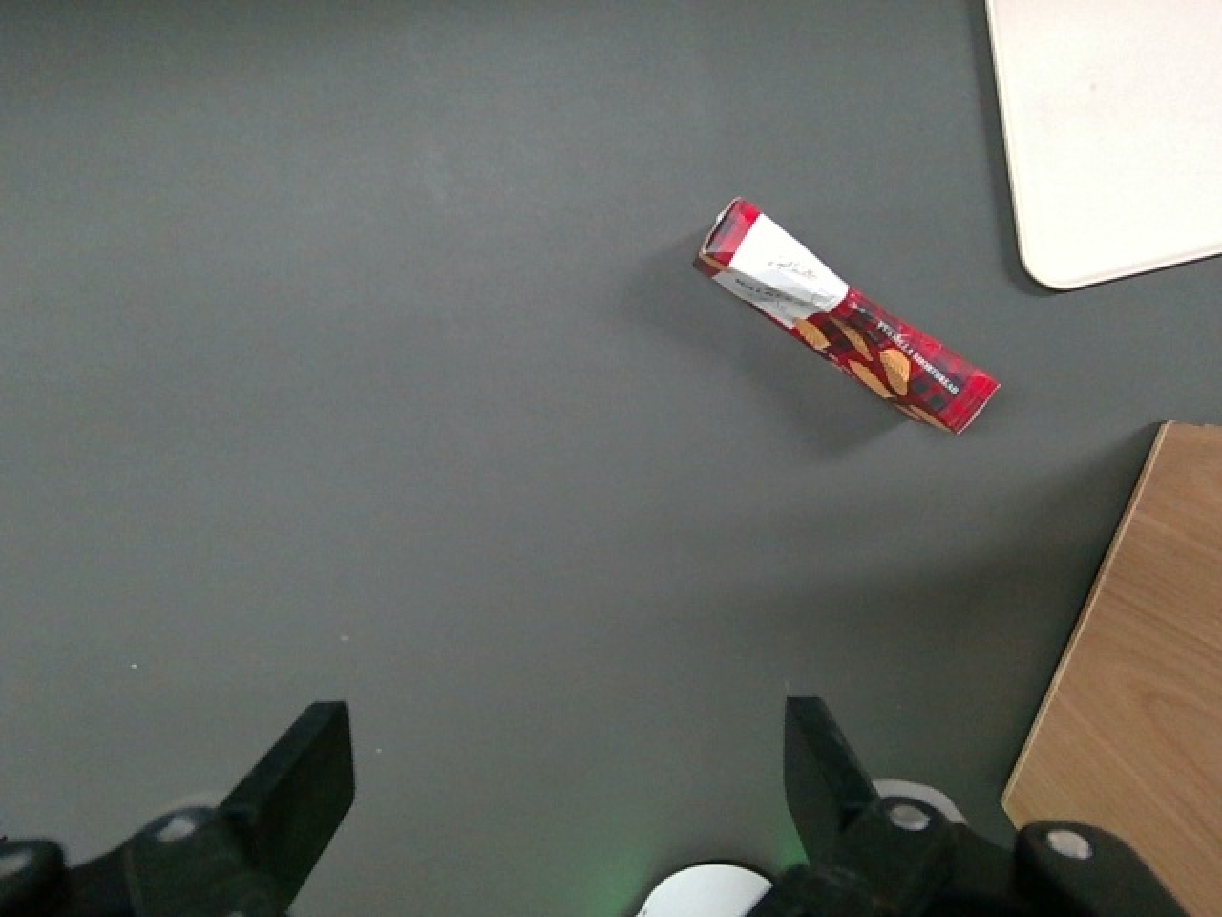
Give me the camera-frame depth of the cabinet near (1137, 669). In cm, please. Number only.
52.4

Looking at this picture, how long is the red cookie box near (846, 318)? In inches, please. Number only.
8.9

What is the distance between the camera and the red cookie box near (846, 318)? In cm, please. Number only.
50.4

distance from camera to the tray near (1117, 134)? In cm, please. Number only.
53.2

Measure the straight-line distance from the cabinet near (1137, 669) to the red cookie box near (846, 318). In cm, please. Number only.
32.6

